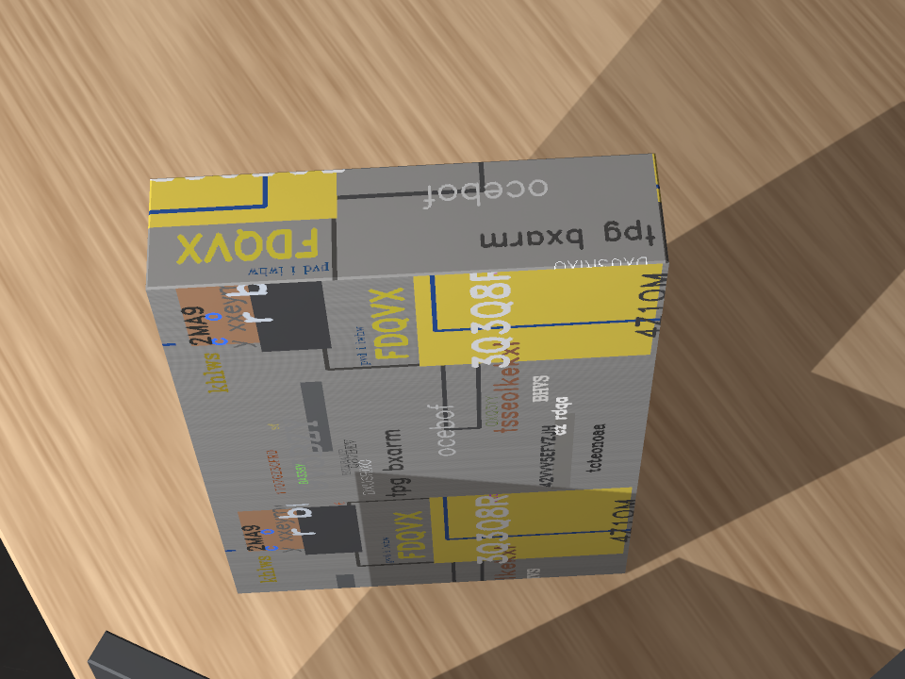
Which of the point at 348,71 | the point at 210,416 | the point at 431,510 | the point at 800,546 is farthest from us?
the point at 348,71

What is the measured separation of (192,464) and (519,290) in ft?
1.089

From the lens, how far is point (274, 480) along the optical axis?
85.7 cm

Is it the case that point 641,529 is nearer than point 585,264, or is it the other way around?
point 585,264

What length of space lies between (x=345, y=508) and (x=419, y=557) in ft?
0.224

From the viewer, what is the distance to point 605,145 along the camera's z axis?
1.103 meters

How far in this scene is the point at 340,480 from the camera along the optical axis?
860 mm

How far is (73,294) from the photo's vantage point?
1.059m

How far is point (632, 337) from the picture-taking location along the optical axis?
2.499 feet

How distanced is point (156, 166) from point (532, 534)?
0.339m

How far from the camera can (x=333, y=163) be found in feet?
3.610

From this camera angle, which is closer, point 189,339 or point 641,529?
point 189,339

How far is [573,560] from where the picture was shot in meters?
0.950

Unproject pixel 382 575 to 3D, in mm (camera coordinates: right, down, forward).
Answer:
(-35, 118, 955)

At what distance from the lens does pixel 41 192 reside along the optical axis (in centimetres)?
109.4

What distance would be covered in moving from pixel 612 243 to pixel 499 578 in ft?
0.963

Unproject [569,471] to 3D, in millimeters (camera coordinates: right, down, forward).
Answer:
(53, 60, 863)
